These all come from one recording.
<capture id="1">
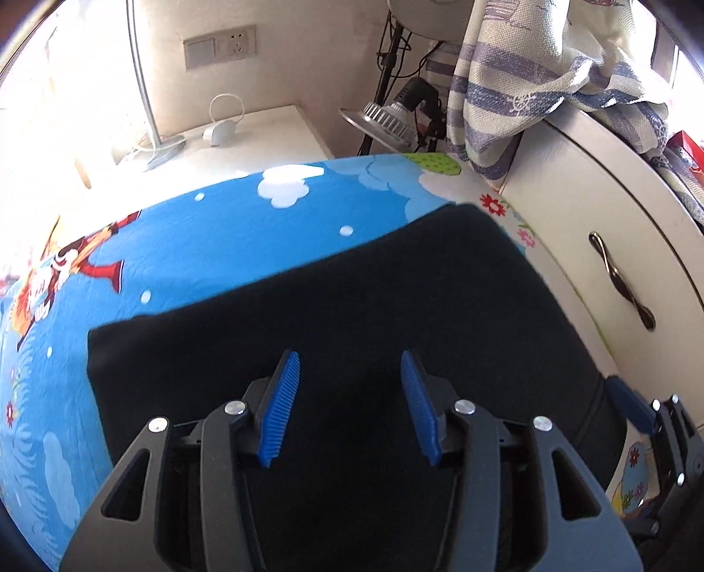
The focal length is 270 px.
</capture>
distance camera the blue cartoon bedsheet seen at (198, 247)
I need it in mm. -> I'd estimate 241mm.
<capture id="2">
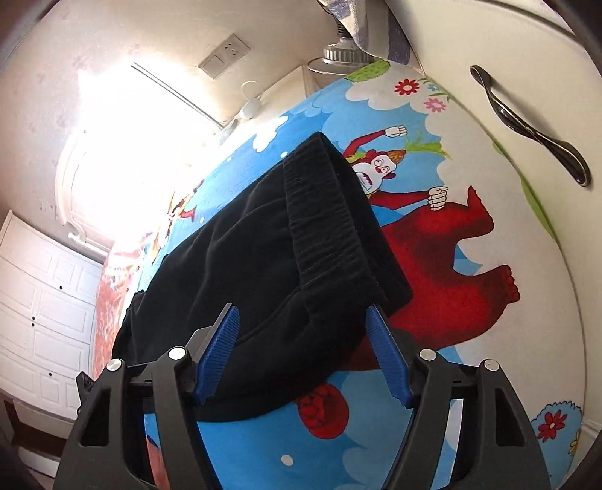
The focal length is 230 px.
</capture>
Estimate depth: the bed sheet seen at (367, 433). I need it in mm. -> Roughly 124mm from the viewpoint.
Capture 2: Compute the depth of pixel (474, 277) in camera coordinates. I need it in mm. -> The depth is 125mm.
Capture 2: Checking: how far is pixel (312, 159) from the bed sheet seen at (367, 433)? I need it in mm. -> Somewhere around 223mm.
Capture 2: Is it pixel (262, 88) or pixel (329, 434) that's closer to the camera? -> That would be pixel (329, 434).
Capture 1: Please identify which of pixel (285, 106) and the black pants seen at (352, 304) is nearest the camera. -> Going with the black pants seen at (352, 304).
